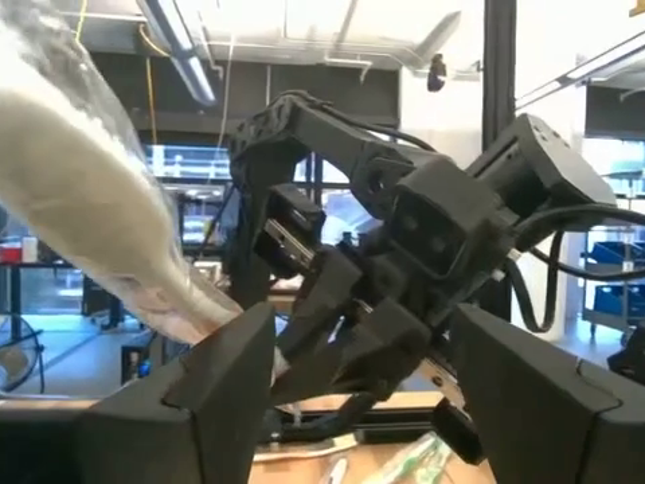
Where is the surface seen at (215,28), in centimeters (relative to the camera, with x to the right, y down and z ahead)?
(-100.2, -200.0, 410.0)

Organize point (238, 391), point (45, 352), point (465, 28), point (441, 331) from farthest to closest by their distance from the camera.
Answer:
point (465, 28), point (45, 352), point (441, 331), point (238, 391)

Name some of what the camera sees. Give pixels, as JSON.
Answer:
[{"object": "toothbrush", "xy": [71, 174]}]

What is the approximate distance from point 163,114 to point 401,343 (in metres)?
4.621

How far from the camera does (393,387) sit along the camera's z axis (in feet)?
0.739

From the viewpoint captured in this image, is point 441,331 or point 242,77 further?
point 242,77

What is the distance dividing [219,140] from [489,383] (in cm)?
458.1

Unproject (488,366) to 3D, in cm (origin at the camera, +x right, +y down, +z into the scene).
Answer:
(3.3, 2.4, 8.4)

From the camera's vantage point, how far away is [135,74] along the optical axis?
4.282m

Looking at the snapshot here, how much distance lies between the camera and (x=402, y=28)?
3930mm

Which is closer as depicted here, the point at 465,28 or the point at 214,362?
the point at 214,362

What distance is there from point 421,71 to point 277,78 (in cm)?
152.0

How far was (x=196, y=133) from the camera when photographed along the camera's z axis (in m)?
4.397

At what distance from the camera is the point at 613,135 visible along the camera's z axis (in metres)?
4.520

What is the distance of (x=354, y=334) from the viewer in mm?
211

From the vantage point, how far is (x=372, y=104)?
4.713 meters

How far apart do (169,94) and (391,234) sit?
4608 millimetres

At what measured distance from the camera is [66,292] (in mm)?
3938
